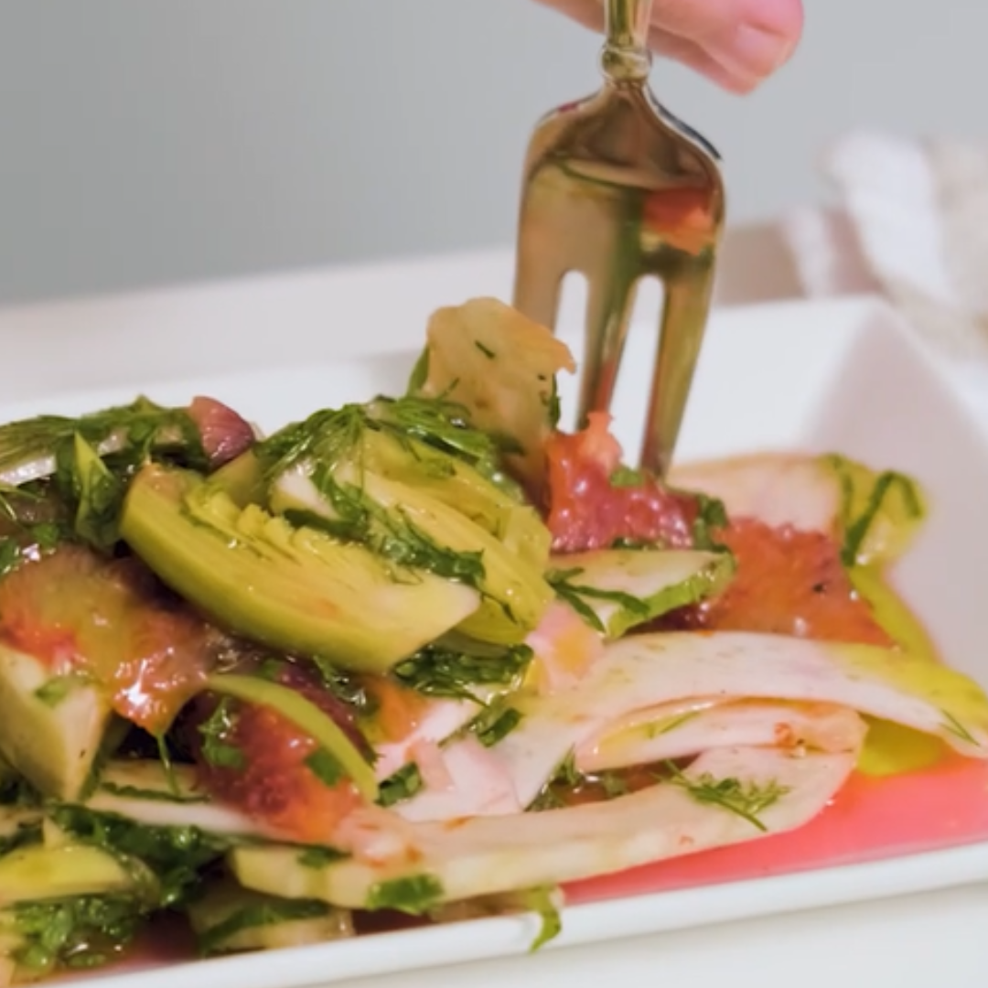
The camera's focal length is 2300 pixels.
The fork tine at (676, 361) and the thin white vegetable strip at (563, 832): which of them is farther from the lens?
fork tine
Which object has the greater depth, the avocado-colored wedge at (284, 574) or the blood orange segment at (783, 588)?
blood orange segment
Next, the distance between the green herb garnish at (729, 793) and the surface at (351, 810). Answer in mm. Number only.
48
Work out how far the green herb garnish at (729, 793) is from the camera's viewpoint. Answer in mm. Number only.
275
nearer the camera? the surface at (351, 810) or the surface at (475, 276)
surface at (351, 810)
Distance of the surface at (919, 564) from the lens (mm)? Number only.
335
What's the as-the-crow-flies distance from the blood orange segment at (783, 588) to the thin white vegetable strip at (563, 832) (mm)? Number only.
68
